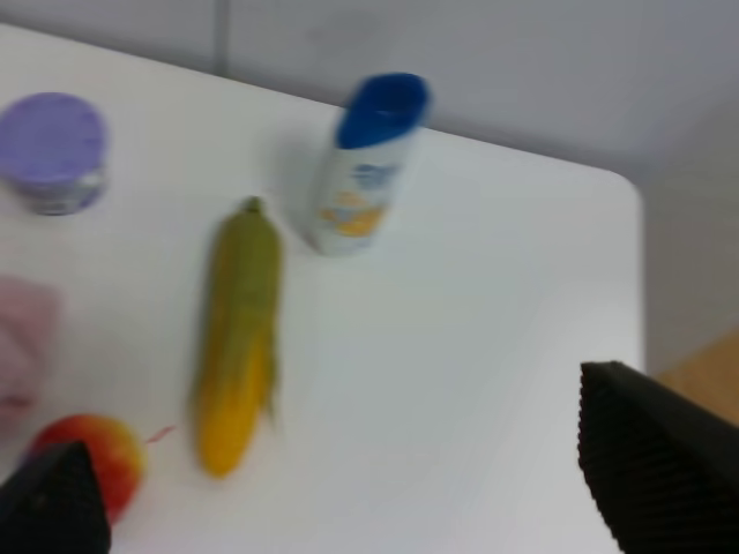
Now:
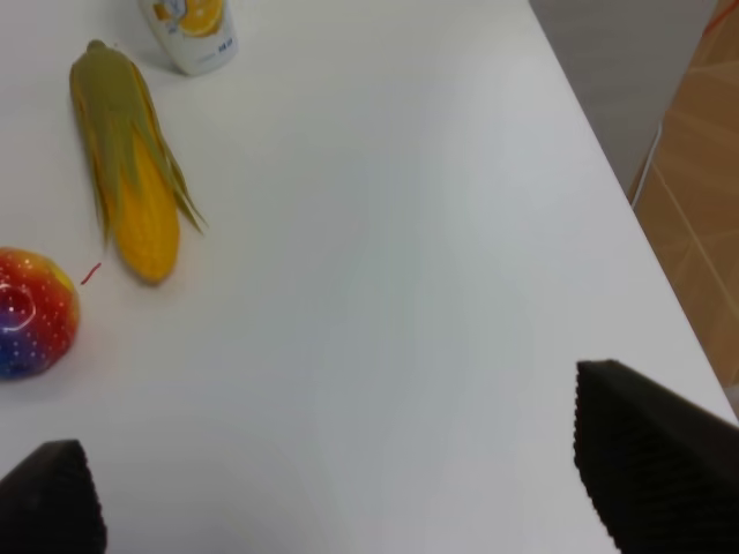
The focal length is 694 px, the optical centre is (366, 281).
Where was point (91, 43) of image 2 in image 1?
[251, 202]
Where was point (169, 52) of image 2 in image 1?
[314, 235]
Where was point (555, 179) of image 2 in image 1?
hidden
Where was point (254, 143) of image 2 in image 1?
[354, 352]
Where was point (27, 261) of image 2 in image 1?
[116, 444]
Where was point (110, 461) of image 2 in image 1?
out of view
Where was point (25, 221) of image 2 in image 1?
[123, 350]
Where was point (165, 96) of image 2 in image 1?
[293, 262]
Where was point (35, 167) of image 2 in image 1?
[150, 292]
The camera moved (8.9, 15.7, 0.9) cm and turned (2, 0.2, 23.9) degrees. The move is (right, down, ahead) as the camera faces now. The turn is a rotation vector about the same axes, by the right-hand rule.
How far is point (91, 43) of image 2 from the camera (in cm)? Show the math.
In image 1: (251, 202)
Lens distortion: small
With the camera's turn undone = (251, 202) rotated by (-2, -0.2, -23.9) degrees = (232, 279)
Parallax in y = 279 − 43 = 236 px
Pixels from centre = 279 − 281 = -2 px
Depth = (focal length × move down − pixels from centre × move ahead) / parallax = (694 × 15.7 − (-2) × 0.9) / 236 = (10895.8 − (-1.8)) / 236 = 10897.6 / 236 = 46.2 cm
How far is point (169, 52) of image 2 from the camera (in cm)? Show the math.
In image 1: (314, 235)
Lens distortion: small
With the camera's turn undone = (314, 235) rotated by (-2, -0.2, -23.9) degrees = (303, 284)
Parallax in y = 284 − 52 = 232 px
Pixels from centre = 284 − 281 = 3 px
Depth = (focal length × move down − pixels from centre × move ahead) / parallax = (694 × 15.7 − 3 × 0.9) / 232 = (10895.8 − 2.7) / 232 = 10893.1 / 232 = 47.0 cm
